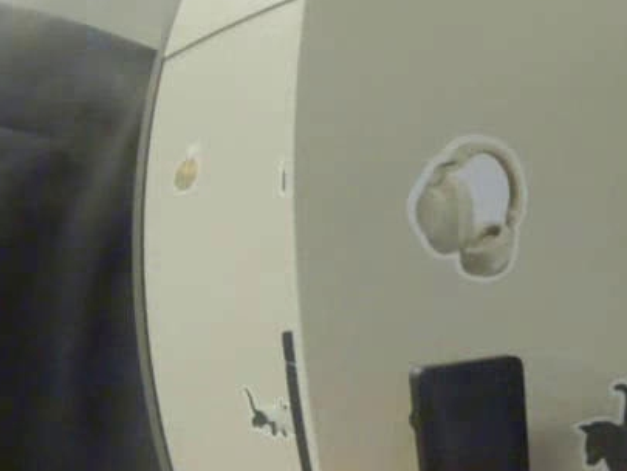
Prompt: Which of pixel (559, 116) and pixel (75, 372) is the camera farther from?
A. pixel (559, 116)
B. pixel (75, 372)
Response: B.

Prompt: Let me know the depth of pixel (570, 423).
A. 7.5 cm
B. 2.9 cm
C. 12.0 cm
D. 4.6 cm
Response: C.

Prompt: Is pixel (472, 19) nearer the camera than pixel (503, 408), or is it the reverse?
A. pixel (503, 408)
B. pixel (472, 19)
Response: A.

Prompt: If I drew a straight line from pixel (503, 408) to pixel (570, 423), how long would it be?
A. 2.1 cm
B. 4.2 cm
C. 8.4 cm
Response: B.

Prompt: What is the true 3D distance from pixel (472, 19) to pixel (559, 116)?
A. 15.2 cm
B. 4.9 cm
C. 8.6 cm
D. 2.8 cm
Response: B.

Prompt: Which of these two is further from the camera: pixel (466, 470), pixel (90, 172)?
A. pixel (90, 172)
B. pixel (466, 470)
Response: A.

